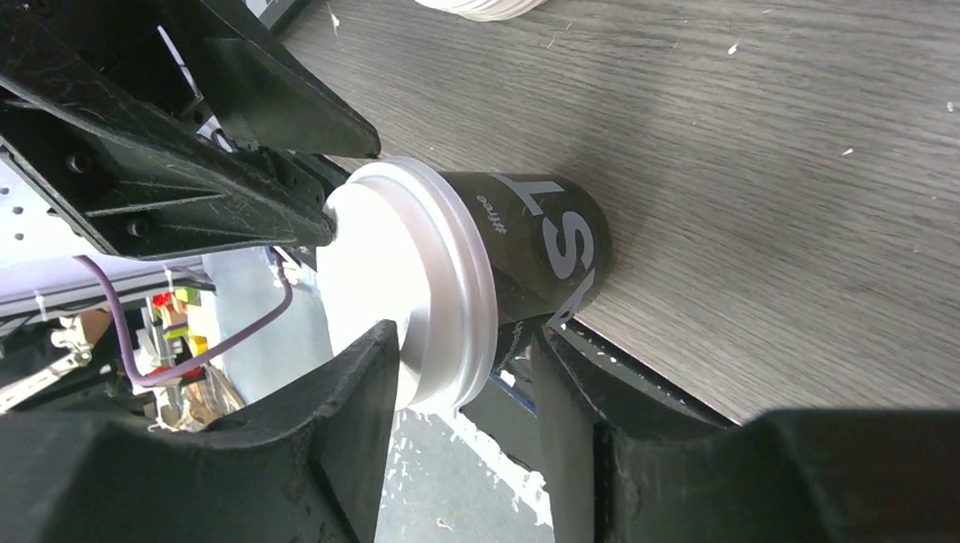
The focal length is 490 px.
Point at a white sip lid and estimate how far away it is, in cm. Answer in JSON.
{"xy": [404, 272], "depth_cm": 14.5}
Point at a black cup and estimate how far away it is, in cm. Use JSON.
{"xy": [538, 215], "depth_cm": 17.8}
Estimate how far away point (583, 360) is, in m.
0.112
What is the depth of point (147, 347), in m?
1.242
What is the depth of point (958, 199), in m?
0.132
